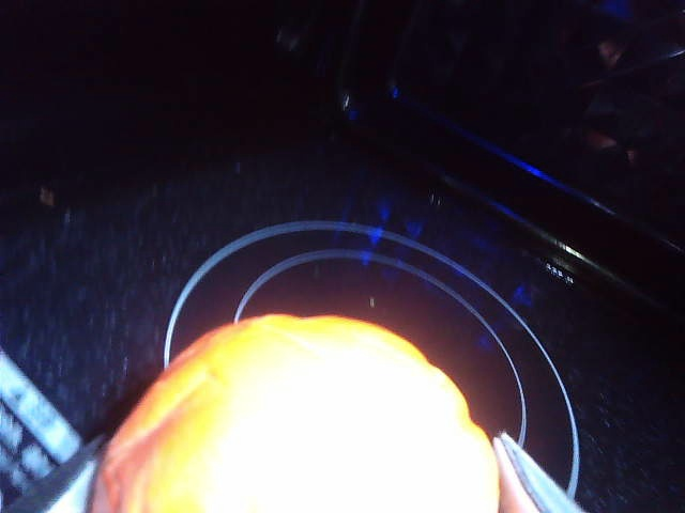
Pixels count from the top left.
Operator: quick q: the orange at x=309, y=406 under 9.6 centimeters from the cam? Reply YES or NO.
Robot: YES
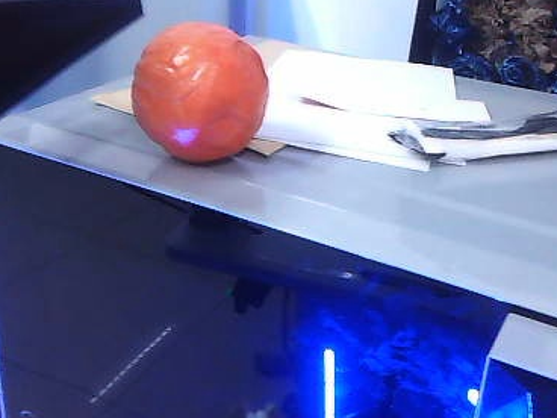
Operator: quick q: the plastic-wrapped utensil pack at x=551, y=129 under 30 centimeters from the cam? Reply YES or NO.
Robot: NO
